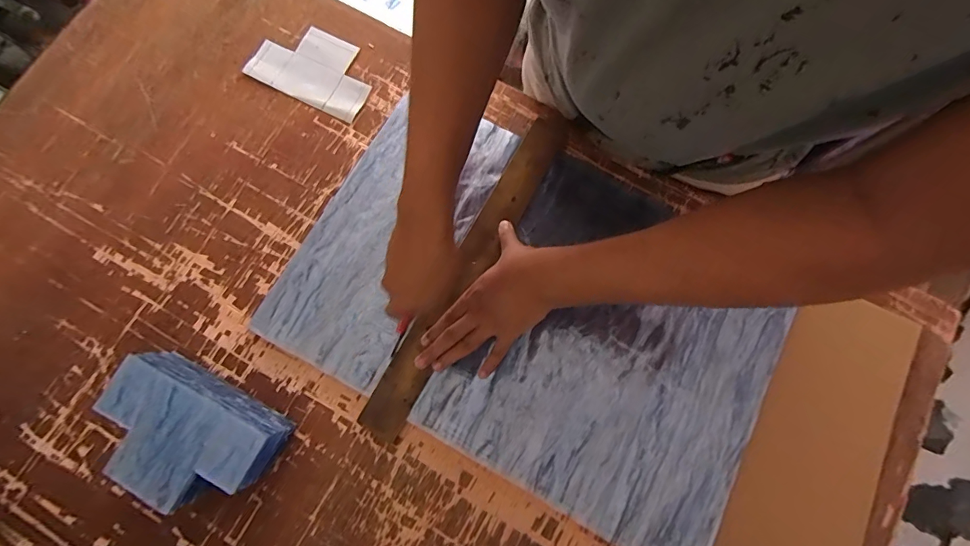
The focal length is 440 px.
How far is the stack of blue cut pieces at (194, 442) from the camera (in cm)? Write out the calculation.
Edge pixels: (103, 388), (256, 481)
Real span ≈ 18.9 cm
Span in the image = √((256 - 103)² + (481 - 388)²) = 179 px
Depth = focal length × real span / span in the image = 440 × 18.9 / 179 = 46.5 cm
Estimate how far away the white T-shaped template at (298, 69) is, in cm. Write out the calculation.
Edge pixels: (261, 44), (369, 93)
Real span ≈ 16.2 cm
Span in the image = √((369 - 261)² + (93 - 44)²) = 119 px
Depth = focal length × real span / span in the image = 440 × 16.2 / 119 = 59.9 cm
